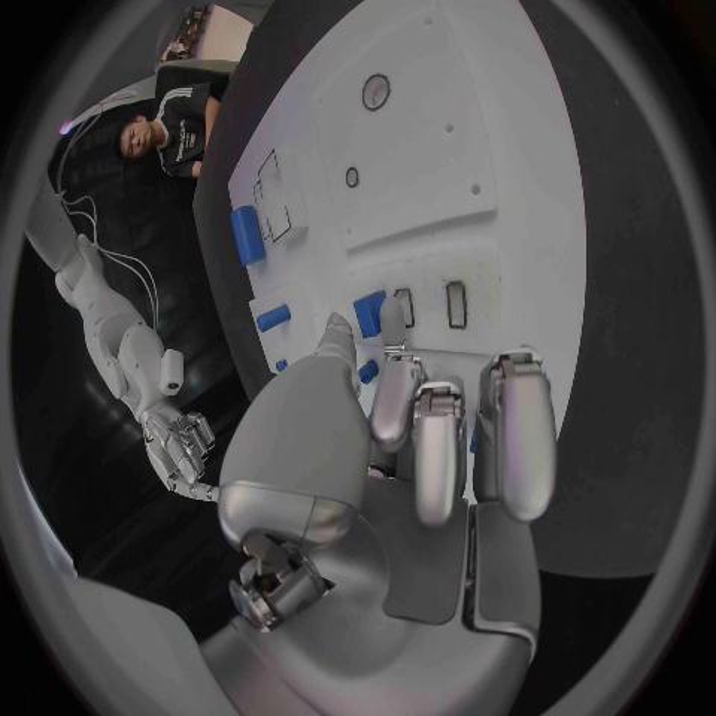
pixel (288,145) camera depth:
15.1 cm
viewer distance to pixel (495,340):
10.4 cm
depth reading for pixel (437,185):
9.5 cm
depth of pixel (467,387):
12.9 cm
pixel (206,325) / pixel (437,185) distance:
96.1 cm
